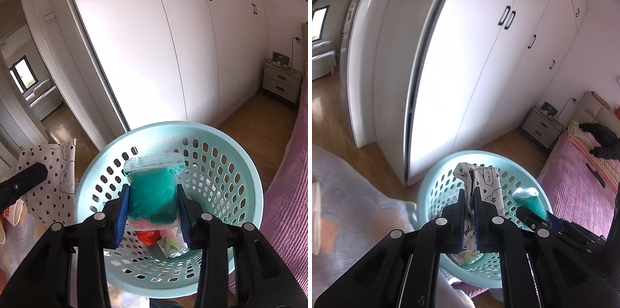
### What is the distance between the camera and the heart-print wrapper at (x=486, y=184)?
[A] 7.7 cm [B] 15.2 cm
B

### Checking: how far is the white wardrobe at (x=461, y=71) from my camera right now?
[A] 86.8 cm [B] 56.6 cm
B

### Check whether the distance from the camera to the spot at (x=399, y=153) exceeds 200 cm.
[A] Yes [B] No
B

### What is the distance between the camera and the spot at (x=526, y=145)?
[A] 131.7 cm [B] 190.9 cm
B

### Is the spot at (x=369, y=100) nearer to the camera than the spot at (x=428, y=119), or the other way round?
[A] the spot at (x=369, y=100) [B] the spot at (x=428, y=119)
B

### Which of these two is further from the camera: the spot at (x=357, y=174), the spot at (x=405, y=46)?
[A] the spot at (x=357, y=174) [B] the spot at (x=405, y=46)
B

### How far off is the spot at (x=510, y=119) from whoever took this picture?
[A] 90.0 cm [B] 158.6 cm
B

